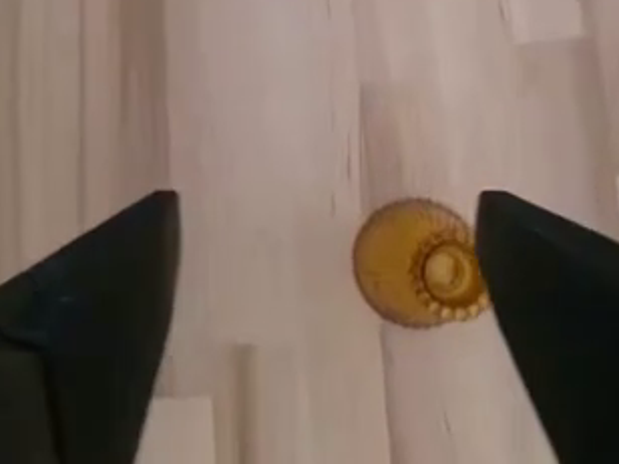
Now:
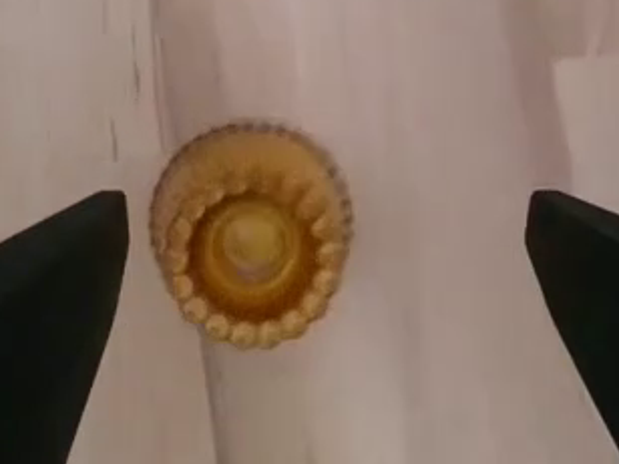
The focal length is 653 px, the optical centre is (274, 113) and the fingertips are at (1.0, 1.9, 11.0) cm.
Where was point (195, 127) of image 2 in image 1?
[384, 200]
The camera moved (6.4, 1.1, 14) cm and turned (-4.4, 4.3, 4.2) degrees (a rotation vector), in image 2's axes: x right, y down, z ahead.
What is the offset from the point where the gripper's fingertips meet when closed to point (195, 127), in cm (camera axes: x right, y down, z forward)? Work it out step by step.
Same point in image 1: (384, 200)
Lens distortion: small
With the camera's turn undone = (384, 200) rotated by (4.4, -4.3, -4.2) degrees = (338, 142)
Parallax in x = 338 − 195 = 143 px
Pixels from centre = 338 − 274 = 64 px
Depth = (focal length × move right − pixels from centre × move ahead) / parallax = (653 × 6.4 − 64 × 14) / 143 = (4179.2 − 896) / 143 = 3283.2 / 143 = 23.0 cm
Right of the camera = (x − centre x) × depth / focal length = (195 − 274) × 23.0 / 653 = -2.8 cm
Down from the camera = (y − centre y) × depth / focal length = (127 − 113) × 23.0 / 653 = 0.5 cm
Offset = (right, down, depth) − fingertips = (-2.8, 0.5, 23.0) − (1.0, 1.9, 11.0) = (-3.8, -1.4, 12.0) cm
Between the fingers? no
